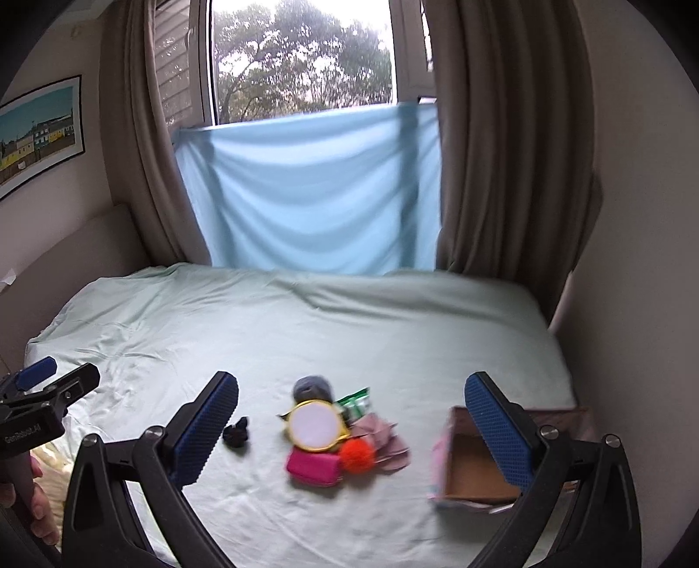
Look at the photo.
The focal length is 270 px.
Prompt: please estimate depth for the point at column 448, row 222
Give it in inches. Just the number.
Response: 31.0

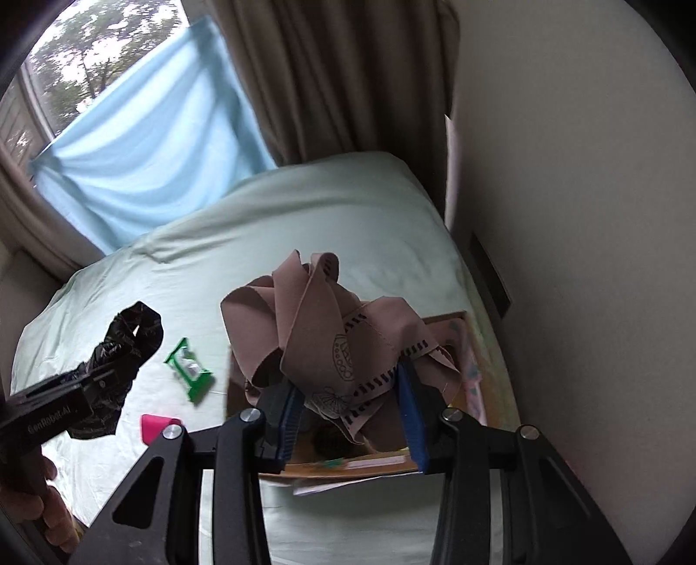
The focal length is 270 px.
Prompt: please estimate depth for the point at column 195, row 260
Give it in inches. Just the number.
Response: 23.5

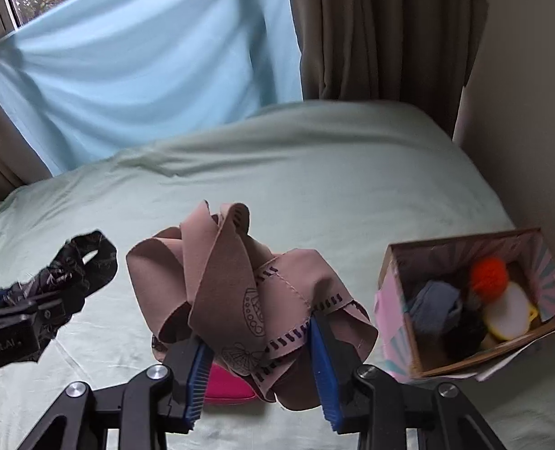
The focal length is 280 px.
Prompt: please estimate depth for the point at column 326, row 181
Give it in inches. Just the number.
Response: 21.8

